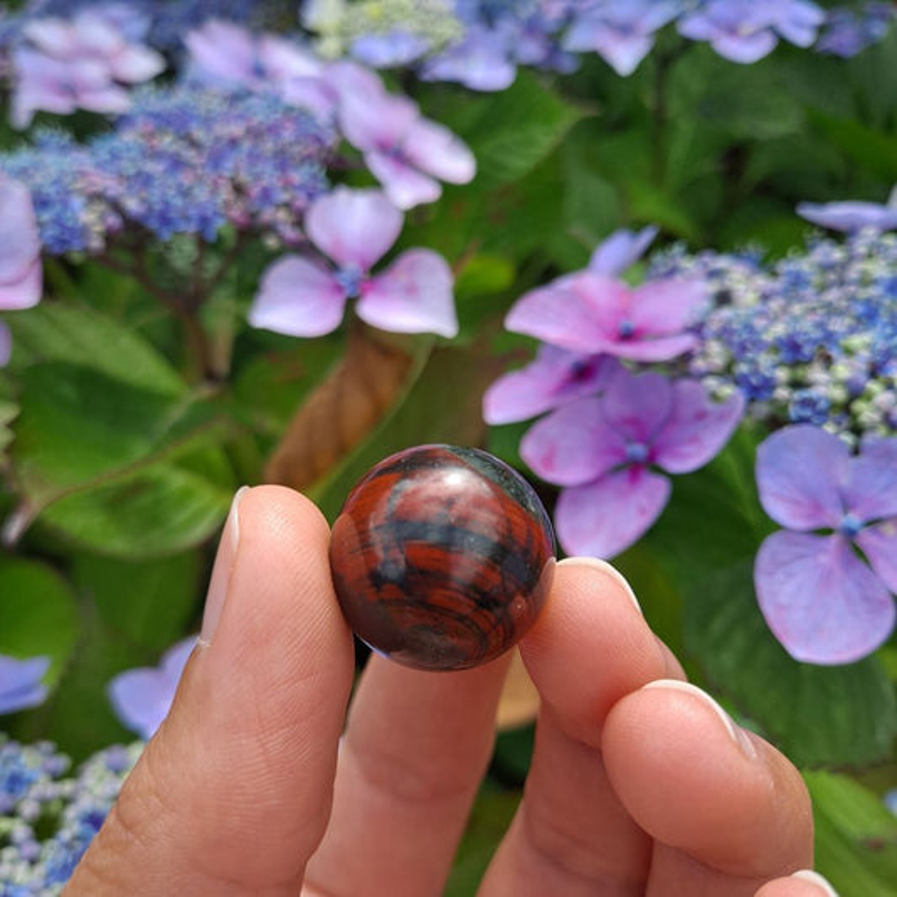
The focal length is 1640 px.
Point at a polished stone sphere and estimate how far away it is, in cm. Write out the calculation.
Pixel: (441, 557)
Opposite edges: (399, 662), (483, 451)
Span in the image = sqrt((483 - 399)**2 + (662 - 451)**2) = 227 px
Actual span ~ 2.4 cm
Depth = focal length * actual span / span in the image = 1640 * 2.4 / 227 = 17.3 cm
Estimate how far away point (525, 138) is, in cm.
30.2
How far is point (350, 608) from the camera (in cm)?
18.1
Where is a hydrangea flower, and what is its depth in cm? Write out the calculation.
Pixel: (828, 559)
Opposite edges: (822, 429), (832, 662)
Span in the image = sqrt((832 - 822)**2 + (662 - 429)**2) = 233 px
Actual span ~ 3.1 cm
Depth = focal length * actual span / span in the image = 1640 * 3.1 / 233 = 21.8 cm
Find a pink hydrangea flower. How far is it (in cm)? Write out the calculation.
Pixel: (625, 455)
Opposite edges: (556, 509), (739, 394)
Span in the image = sqrt((739 - 556)**2 + (509 - 394)**2) = 216 px
Actual span ~ 3.1 cm
Depth = focal length * actual span / span in the image = 1640 * 3.1 / 216 = 23.5 cm
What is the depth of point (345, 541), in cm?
18.0
